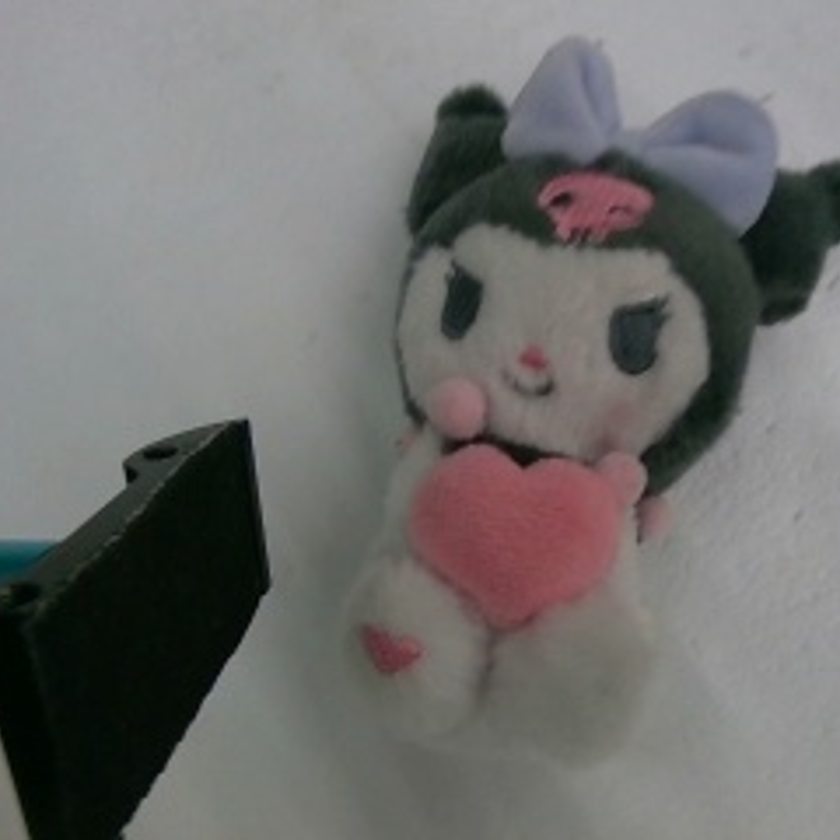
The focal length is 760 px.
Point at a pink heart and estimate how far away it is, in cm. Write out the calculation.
Pixel: (516, 530)
Opposite edges: (451, 455), (591, 587)
Size in pixels = sqrt((591 - 451)**2 + (587 - 455)**2) = 192 px
Actual size ~ 2.8 cm
Depth = focal length * actual size / size in pixels = 760 * 2.8 / 192 = 11.1 cm
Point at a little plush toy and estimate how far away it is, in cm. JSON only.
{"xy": [617, 243], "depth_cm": 12.1}
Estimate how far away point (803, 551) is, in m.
0.16
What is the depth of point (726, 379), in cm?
12.8
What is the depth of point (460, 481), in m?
0.11
